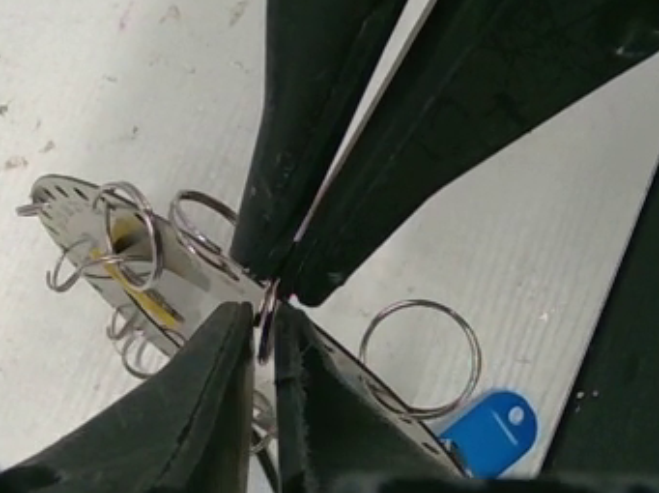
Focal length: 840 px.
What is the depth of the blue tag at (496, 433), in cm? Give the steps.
Real size ≈ 2.3 cm
Edge pixels: (470, 404), (517, 458)
Size in the image = √((517 - 470)² + (458 - 404)²) = 72 px
Depth = focal length × real size / size in the image = 840 × 2.3 / 72 = 26.8 cm
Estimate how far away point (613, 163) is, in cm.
28.7
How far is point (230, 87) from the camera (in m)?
0.299
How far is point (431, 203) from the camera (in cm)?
29.0
